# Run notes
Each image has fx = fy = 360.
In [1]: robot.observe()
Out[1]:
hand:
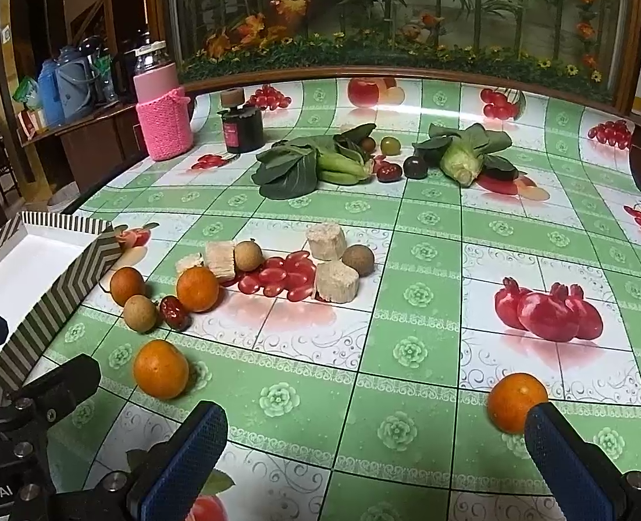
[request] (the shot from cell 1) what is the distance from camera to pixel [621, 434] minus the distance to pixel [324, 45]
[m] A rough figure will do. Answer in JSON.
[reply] {"estimate_m": -1.02}
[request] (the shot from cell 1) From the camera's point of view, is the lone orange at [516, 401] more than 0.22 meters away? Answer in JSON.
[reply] {"estimate": false}
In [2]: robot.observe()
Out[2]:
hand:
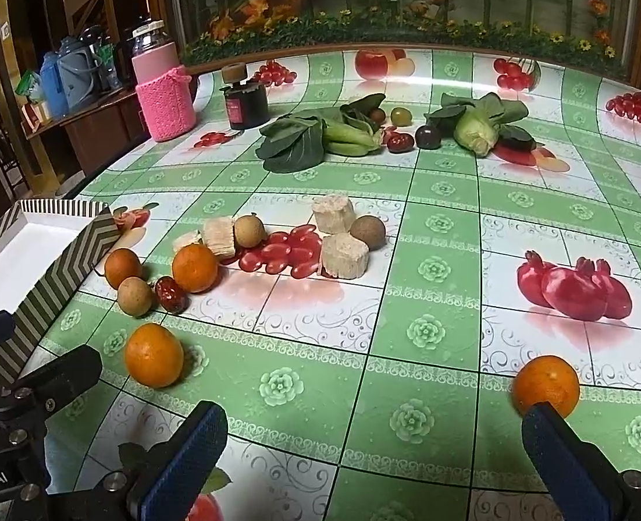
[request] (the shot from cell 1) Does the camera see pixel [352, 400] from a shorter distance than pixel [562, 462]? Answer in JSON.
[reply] {"estimate": false}
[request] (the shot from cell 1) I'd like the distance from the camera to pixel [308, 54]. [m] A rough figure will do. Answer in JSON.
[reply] {"estimate_m": 1.17}
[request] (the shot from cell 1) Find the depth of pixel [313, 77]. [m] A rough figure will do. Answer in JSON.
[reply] {"estimate_m": 1.13}
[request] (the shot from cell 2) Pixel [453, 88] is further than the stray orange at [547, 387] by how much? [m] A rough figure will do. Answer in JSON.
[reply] {"estimate_m": 0.33}
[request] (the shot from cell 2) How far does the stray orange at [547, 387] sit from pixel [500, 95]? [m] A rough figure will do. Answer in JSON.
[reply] {"estimate_m": 0.46}
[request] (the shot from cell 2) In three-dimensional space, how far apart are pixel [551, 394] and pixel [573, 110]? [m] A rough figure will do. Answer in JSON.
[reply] {"estimate_m": 0.47}
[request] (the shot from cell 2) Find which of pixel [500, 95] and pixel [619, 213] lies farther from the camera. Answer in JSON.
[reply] {"estimate": "pixel [500, 95]"}
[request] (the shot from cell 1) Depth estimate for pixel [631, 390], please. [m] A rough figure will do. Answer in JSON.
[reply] {"estimate_m": 0.15}
